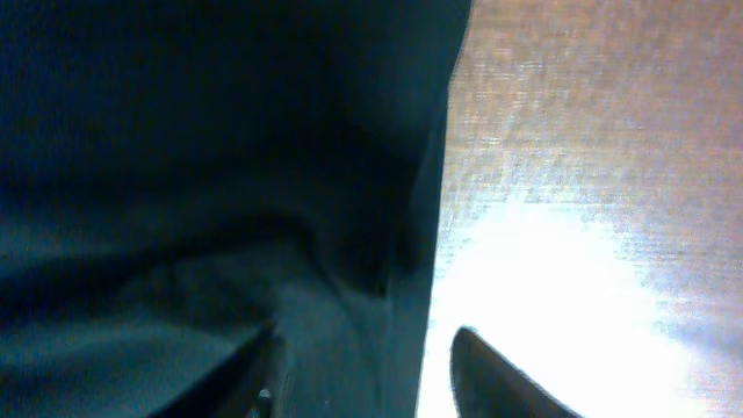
<question>Could you tell me the side and height adjustment to line the gripper up with the fabric at pixel 223,127 in cm? Count right and down as positive.</question>
<answer>(-3.8, -4.9)</answer>
<question>Determine the axial distance between the fingertips and the fabric at pixel 223,127. Give it in cm.</question>
<answer>2.8</answer>
